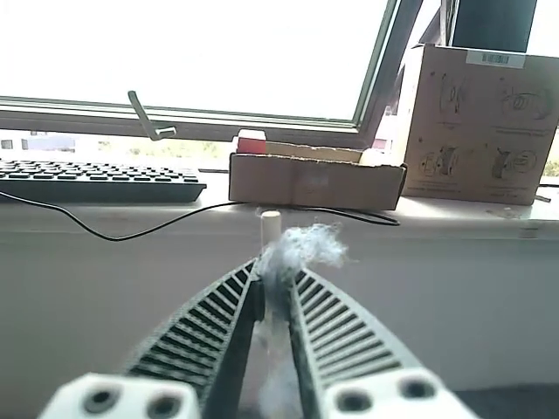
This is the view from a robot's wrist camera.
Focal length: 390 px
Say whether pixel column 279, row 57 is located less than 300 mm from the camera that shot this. no
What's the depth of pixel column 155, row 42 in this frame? 575 mm
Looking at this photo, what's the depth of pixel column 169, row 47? 578 mm
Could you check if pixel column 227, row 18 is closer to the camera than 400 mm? no
